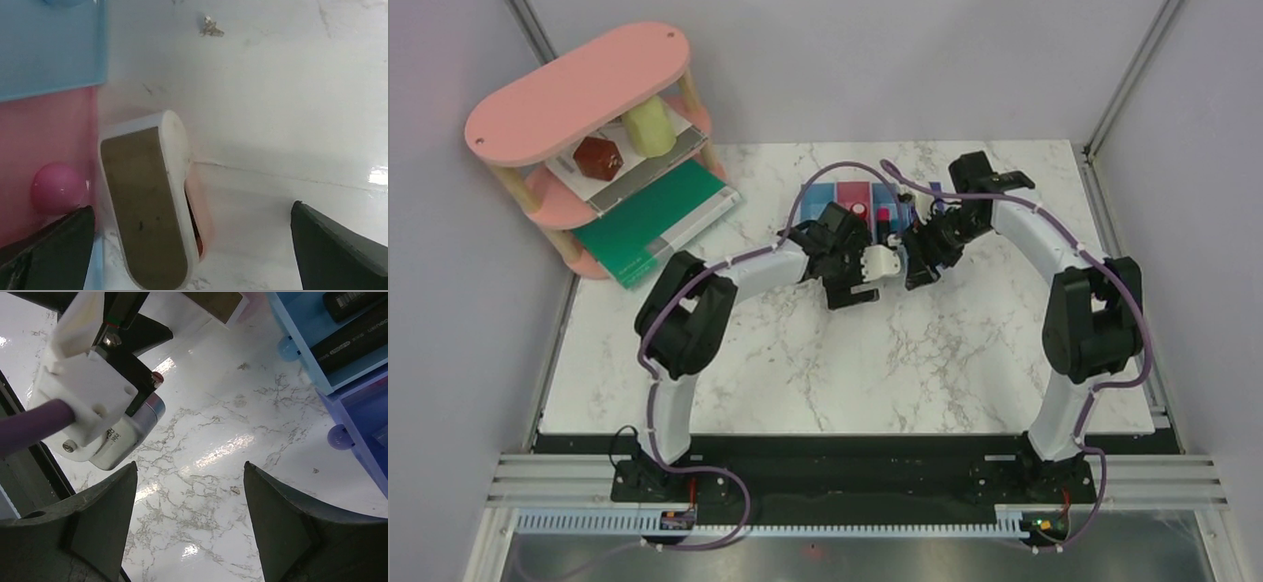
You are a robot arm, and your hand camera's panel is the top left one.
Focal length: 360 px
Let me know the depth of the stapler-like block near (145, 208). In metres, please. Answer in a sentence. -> The distance from the camera to the stapler-like block near (145, 208) is 0.13 metres.
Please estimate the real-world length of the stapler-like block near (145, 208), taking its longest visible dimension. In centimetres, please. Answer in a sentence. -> The physical length of the stapler-like block near (145, 208) comes to roughly 6 centimetres.
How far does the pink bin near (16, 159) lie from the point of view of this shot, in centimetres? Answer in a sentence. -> The pink bin near (16, 159) lies at roughly 12 centimetres from the camera.
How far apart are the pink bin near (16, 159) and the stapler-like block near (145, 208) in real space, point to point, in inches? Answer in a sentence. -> As the crow flies, the pink bin near (16, 159) to the stapler-like block near (145, 208) is 2 inches.
